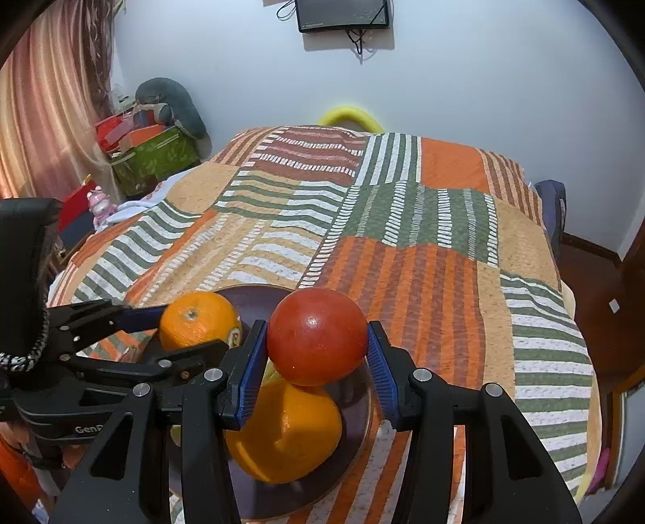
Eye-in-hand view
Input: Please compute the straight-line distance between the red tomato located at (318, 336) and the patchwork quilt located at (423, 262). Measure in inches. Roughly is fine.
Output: They're about 7 inches apart.
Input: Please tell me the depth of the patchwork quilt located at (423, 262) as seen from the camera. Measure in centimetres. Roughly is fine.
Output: Roughly 24 centimetres.
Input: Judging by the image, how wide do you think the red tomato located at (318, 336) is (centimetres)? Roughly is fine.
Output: It measures about 4 centimetres.
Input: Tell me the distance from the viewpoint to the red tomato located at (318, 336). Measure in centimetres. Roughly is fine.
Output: 9 centimetres or so.
